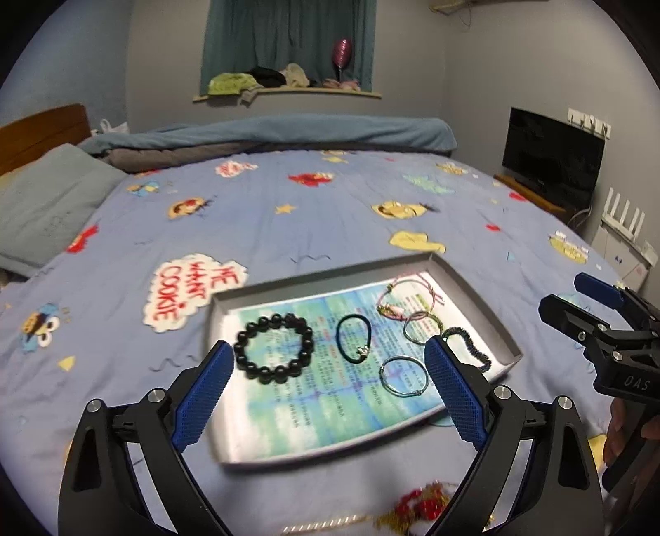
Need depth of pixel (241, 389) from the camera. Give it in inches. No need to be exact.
8 in
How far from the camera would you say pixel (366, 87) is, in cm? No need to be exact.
180 cm
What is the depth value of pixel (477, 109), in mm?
1476 mm
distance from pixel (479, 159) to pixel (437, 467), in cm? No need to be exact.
210 cm
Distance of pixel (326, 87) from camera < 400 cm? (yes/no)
yes
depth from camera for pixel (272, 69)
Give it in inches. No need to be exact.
74 in
